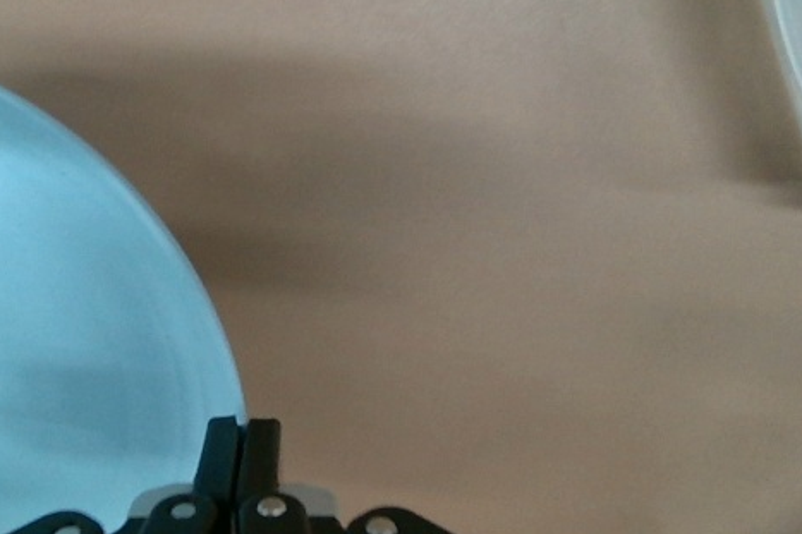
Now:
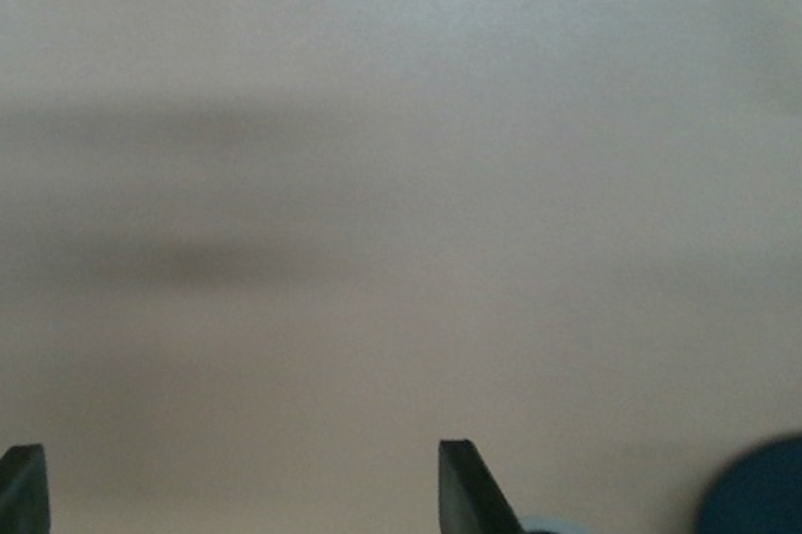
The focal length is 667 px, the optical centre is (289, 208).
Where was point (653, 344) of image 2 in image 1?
[432, 444]
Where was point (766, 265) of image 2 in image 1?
[574, 366]
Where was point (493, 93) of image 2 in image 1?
[248, 112]
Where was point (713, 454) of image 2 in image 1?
out of view
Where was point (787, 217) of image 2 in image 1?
[603, 311]
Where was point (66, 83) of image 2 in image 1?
out of view
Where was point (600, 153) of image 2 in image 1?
[379, 205]
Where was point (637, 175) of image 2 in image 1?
[425, 239]
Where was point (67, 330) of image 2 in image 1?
out of view
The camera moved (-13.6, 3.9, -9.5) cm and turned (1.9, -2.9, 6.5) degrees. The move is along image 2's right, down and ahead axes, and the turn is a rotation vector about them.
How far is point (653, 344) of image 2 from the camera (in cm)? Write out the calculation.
Match in image 1: (432, 444)
Lens distortion: small
Corrected for the turn = (432, 444) rotated by (-1.9, 2.9, -6.5) degrees = (498, 452)
Shift in x = 498 − 653 = -155 px
Pixels from centre = 498 − 289 = 209 px
Depth = (focal length × move right − pixels from centre × move ahead) ÷ shift = (667 × (-13.6) − 209 × (-9.5)) ÷ (-155) = (-9071.2 − (-1985.5)) ÷ (-155) = -7085.7 ÷ (-155) = 45.7 cm
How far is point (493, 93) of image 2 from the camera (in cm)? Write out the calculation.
Match in image 1: (248, 112)
Lens distortion: small
Corrected for the turn = (248, 112) rotated by (-1.9, 2.9, -6.5) degrees = (273, 138)
Shift in x = 273 − 493 = -220 px
Pixels from centre = 273 − 289 = -16 px
Depth = (focal length × move right − pixels from centre × move ahead) ÷ shift = (667 × (-13.6) − (-16) × (-9.5)) ÷ (-220) = (-9071.2 − 152) ÷ (-220) = -9223.2 ÷ (-220) = 41.9 cm
